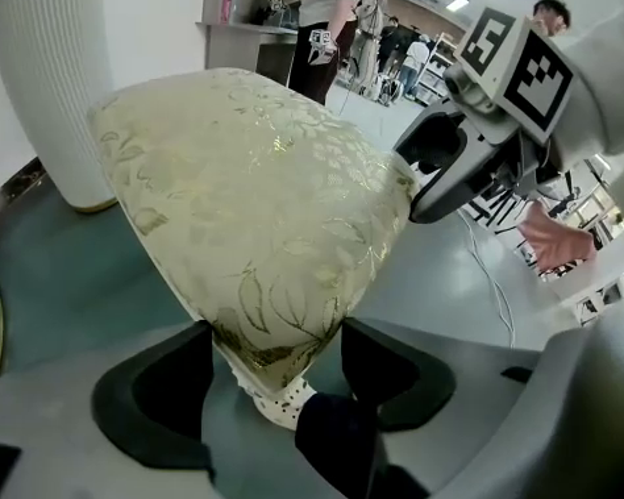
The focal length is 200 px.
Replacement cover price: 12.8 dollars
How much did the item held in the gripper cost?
Can't tell from the photo.

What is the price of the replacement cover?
The replacement cover costs 12.8 dollars.

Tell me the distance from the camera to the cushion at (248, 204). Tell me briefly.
Maybe 9.6 centimeters.

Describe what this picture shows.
A gripper with black fingers holds a pale, cushion-like item with a gold leaf pattern, while another robot gripper with black-and-white markers reaches its side and people stand in the background.

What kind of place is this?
It is an indoor room that looks like a workshop or lab, with people and shelves in the background.

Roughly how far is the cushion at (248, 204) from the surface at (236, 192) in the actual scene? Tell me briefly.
approx 1.0 centimeters

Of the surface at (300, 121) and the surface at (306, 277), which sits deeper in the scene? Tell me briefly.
The surface at (300, 121) is further away.

